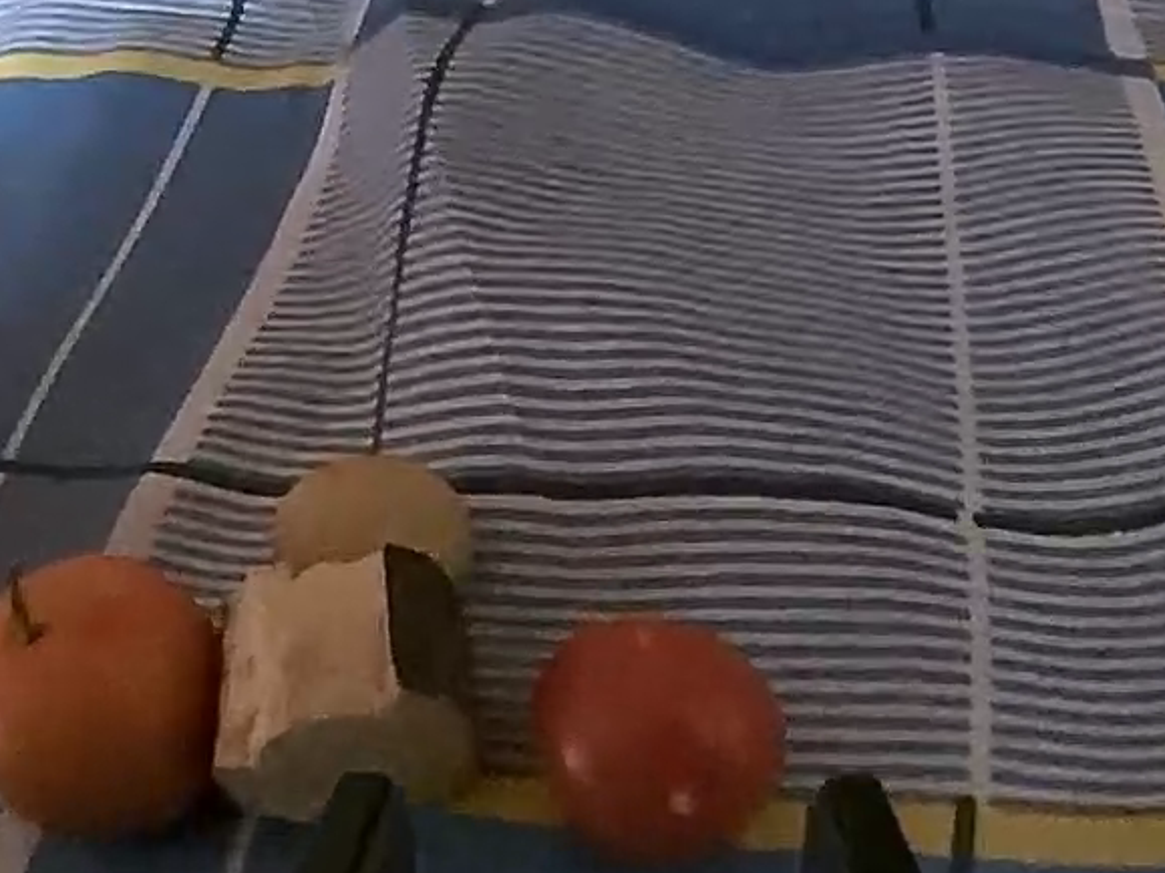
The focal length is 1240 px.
### Judging by the image, how wide do you think the small red tomato located at (658, 729) is?
about 3 centimetres

### the depth at the small red tomato located at (658, 729)?
about 14 centimetres

